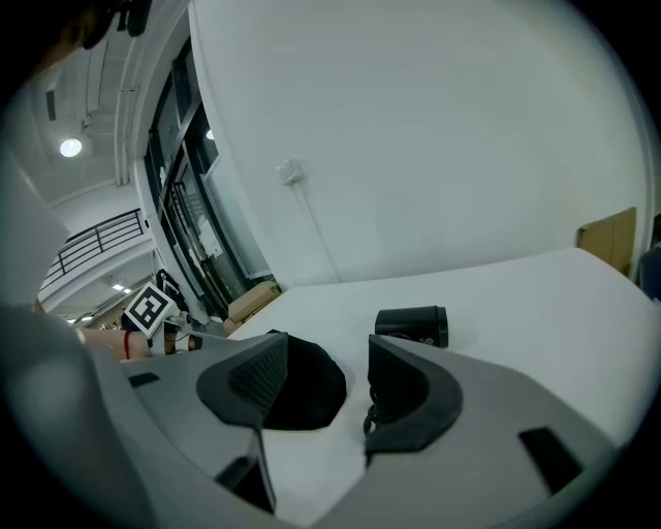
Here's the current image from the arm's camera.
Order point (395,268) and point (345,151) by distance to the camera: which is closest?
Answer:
point (345,151)
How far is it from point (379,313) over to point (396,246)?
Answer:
approximately 33.1 cm
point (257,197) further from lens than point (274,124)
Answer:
yes
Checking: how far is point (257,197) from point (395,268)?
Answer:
approximately 71.2 cm
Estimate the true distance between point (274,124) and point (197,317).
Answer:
approximately 406.4 cm
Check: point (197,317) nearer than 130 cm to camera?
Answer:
no
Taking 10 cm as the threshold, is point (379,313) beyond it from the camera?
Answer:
yes
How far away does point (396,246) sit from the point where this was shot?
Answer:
approximately 52.7 cm
